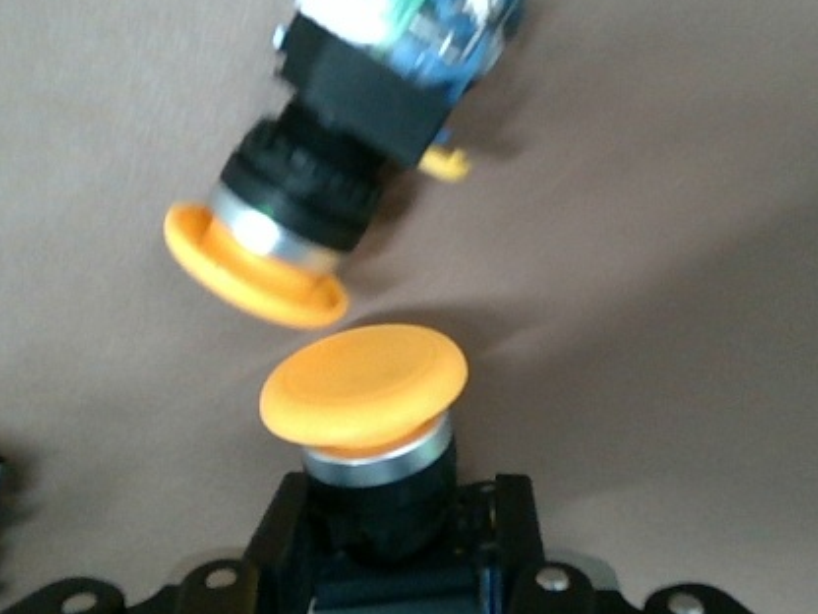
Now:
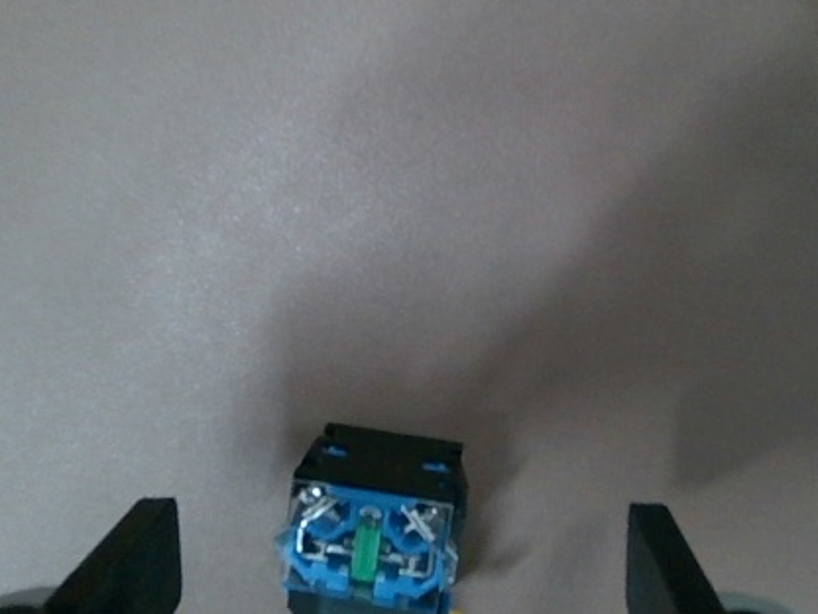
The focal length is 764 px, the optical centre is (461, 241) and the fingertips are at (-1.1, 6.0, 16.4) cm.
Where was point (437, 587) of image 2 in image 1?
[464, 79]
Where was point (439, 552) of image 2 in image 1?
[484, 40]
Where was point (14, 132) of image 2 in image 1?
out of view
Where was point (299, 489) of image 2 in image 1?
out of view
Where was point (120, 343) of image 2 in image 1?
out of view
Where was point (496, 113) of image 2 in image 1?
out of view
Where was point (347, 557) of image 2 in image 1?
[383, 0]
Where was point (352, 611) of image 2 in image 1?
[358, 67]
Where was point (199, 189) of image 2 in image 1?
out of view
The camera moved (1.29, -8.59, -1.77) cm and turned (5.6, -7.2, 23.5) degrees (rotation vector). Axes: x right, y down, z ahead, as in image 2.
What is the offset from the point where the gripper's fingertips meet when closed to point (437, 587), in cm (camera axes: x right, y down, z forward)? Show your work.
Same point in image 1: (464, 79)
Lens distortion: small
Without the rotation = (464, 79) rotated by (-5.6, 7.2, -23.5) degrees = (508, 146)
Shift in y = 146 − 587 = -441 px
Pixels from centre = 146 − 241 = -95 px
Depth = (focal length × move down − pixels from centre × move ahead) / shift = (764 × (-8.59) − (-95) × (-1.77)) / (-441) = (-6562.76 − 168.15) / (-441) = -6730.91 / (-441) = 15.3 cm
Right of the camera = (x − centre x) × depth / focal length = (437 − 461) × 15.3 / 764 = -0.5 cm
Down from the camera = (y − centre y) × depth / focal length = (587 − 241) × 15.3 / 764 = 6.9 cm
From the fingertips = (right, down, depth) − fingertips = (-0.5, 6.9, 15.3) − (-1.1, 6.0, 16.4) = (0.6, 0.9, -1.1) cm
If I closed now, would that point be between the fingertips? yes
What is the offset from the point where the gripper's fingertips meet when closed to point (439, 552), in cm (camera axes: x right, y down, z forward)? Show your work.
Same point in image 1: (484, 40)
Lens distortion: small
Without the rotation = (484, 40) rotated by (-5.6, 7.2, -23.5) degrees = (511, 103)
Shift in y = 103 − 552 = -449 px
Pixels from centre = 103 − 241 = -138 px
Depth = (focal length × move down − pixels from centre × move ahead) / shift = (764 × (-8.59) − (-138) × (-1.77)) / (-449) = (-6562.76 − 244.26) / (-449) = -6807.02 / (-449) = 15.2 cm
Right of the camera = (x − centre x) × depth / focal length = (439 − 461) × 15.2 / 764 = -0.4 cm
Down from the camera = (y − centre y) × depth / focal length = (552 − 241) × 15.2 / 764 = 6.2 cm
From the fingertips = (right, down, depth) − fingertips = (-0.4, 6.2, 15.2) − (-1.1, 6.0, 16.4) = (0.7, 0.2, -1.2) cm
If I closed now, would that point be between the fingertips? yes
